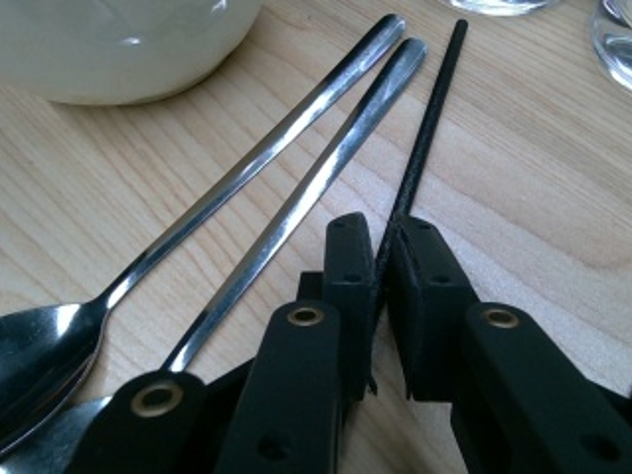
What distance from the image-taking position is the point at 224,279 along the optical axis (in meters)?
0.117

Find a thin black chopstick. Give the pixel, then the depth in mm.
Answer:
[425, 127], 130 mm

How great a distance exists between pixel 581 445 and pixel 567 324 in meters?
0.065

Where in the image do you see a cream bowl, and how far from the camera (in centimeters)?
(93, 46), 11.0 centimeters

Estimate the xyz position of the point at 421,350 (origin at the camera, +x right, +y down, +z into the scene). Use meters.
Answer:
(0.019, 0.020, 0.075)

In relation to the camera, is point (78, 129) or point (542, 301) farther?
point (78, 129)

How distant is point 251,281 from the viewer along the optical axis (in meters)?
0.115

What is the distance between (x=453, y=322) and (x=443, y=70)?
0.098 meters

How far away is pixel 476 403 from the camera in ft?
0.217

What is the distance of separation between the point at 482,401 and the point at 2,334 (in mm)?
110

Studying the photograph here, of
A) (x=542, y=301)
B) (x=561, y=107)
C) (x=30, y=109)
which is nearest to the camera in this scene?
(x=542, y=301)

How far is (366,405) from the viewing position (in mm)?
98

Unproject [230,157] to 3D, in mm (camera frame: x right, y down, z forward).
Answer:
(-26, -25, 135)

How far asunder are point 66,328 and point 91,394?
18mm

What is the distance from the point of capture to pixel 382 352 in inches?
3.98

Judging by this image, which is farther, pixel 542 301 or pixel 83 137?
pixel 83 137

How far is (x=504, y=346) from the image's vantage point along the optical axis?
0.202 ft

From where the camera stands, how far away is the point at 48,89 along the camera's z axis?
0.407 feet

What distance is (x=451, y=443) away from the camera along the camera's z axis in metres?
0.093
